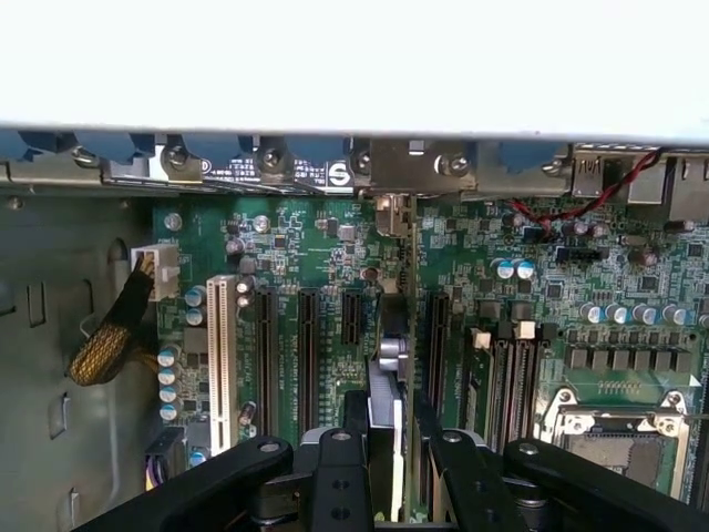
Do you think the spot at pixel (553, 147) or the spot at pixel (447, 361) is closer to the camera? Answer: the spot at pixel (553, 147)
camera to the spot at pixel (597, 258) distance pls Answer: 199 millimetres
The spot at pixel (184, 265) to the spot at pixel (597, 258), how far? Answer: 193 millimetres
